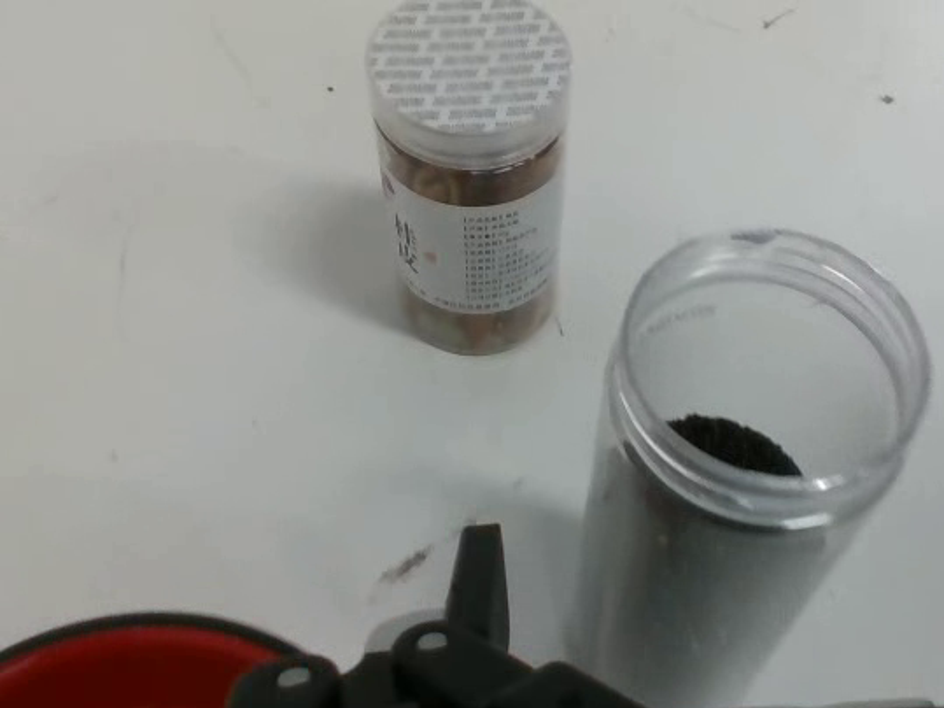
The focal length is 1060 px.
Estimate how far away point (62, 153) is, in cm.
45.3
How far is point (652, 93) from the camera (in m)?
0.489
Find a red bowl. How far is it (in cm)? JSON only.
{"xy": [111, 701], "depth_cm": 29.8}
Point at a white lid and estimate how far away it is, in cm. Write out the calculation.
Position in the image: (468, 74)
Edge pixels: (370, 84), (568, 84)
Size in pixels = 568 - 370 = 198 px
Real size ≈ 5.9 cm
Depth = focal length × real size / size in pixels = 1060 × 5.9 / 198 = 31.6 cm
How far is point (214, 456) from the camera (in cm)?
38.4
